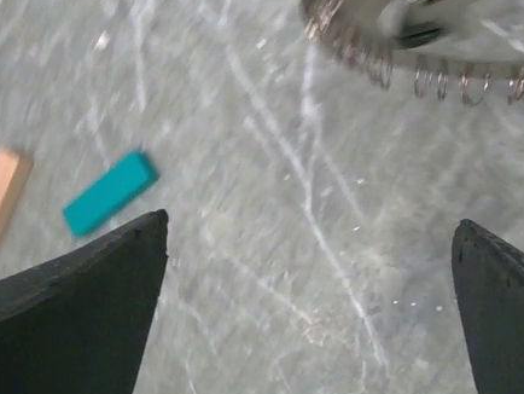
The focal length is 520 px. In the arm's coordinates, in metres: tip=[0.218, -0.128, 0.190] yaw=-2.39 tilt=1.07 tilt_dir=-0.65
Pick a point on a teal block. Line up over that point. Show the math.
Teal block: pixel (127, 179)
Spot straight below the gripper: (405, 237)
Gap right in the image ~ -0.197 m
Gap up in the image ~ 0.039 m
Image right, in the arm's axes = (cos(yaw), sin(yaw)) = (cos(-2.39), sin(-2.39)) = (-0.731, -0.683)
Image up, in the arm's axes = (-sin(yaw), cos(yaw)) = (0.683, -0.731)
Move = gap right * image right + gap up * image up = -0.197 * (-0.731, -0.683) + 0.039 * (0.683, -0.731) = (0.171, 0.106) m
Target = tip + move = (0.218, -0.128) + (0.171, 0.106) = (0.389, -0.022) m
Length of the move = sqrt(0.171**2 + 0.106**2) = 0.201 m
Already lined up (within 0.02 m)? 0.201 >= 0.02, so no
